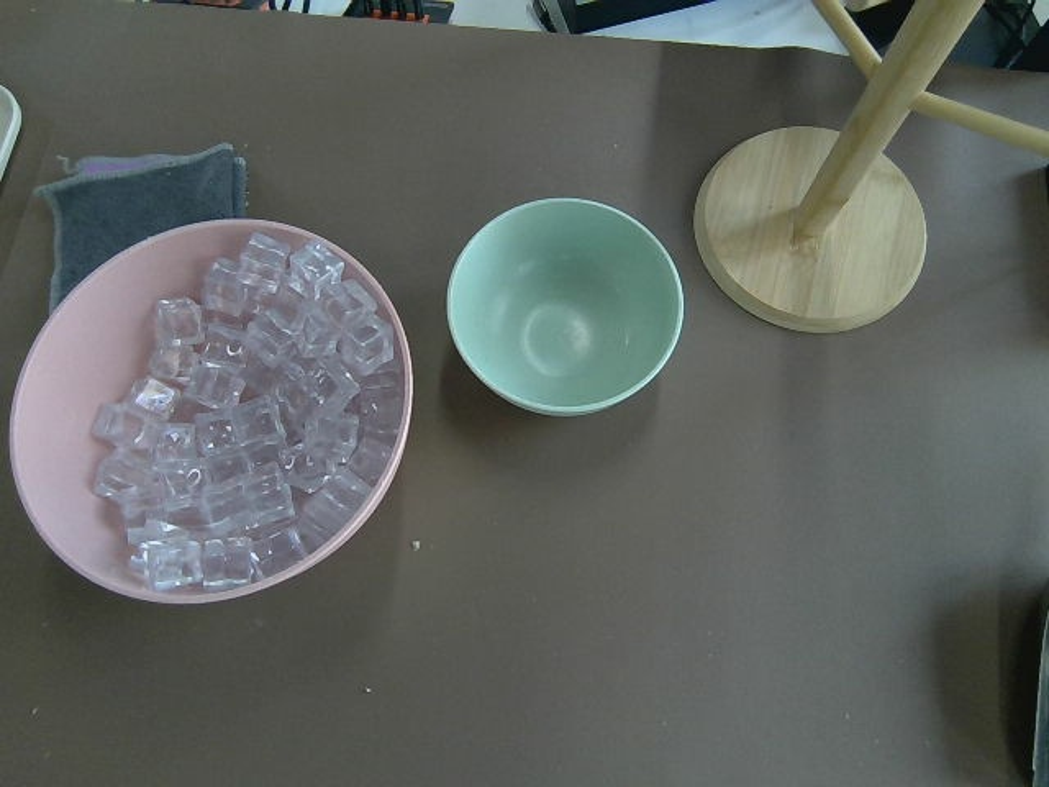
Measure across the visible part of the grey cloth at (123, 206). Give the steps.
Real span ~ 13.1 cm
Edges: (55, 240), (233, 153)
Span in the image = sqrt((233 - 55)**2 + (240 - 153)**2) = 198 px
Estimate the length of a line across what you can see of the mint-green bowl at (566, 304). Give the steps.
Real span ~ 13.4 cm
Edges: (485, 225), (644, 384)
Span in the image = sqrt((644 - 485)**2 + (384 - 225)**2) = 225 px
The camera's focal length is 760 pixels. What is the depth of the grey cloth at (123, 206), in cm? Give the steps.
Distance from the camera = focal length * real span / span in the image = 760 * 13.1 / 198 = 50.3 cm
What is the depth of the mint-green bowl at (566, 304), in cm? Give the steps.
Distance from the camera = focal length * real span / span in the image = 760 * 13.4 / 225 = 45.3 cm
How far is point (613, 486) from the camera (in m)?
0.454
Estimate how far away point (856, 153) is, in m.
0.413
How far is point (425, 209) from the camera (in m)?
0.519
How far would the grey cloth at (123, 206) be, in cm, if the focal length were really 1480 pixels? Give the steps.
Distance from the camera = focal length * real span / span in the image = 1480 * 13.1 / 198 = 97.9 cm
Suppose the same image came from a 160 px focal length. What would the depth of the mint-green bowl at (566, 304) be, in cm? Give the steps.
Distance from the camera = focal length * real span / span in the image = 160 * 13.4 / 225 = 9.5 cm
